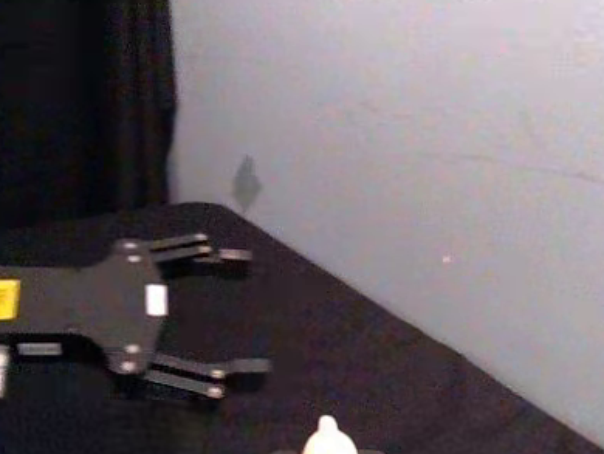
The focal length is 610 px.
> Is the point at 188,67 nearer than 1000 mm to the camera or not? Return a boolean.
true
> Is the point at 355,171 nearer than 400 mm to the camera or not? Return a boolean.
false
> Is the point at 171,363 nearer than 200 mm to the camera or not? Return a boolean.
false
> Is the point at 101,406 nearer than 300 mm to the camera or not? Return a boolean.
false
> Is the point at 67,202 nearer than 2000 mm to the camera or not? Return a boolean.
true
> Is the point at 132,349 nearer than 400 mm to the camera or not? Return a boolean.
true
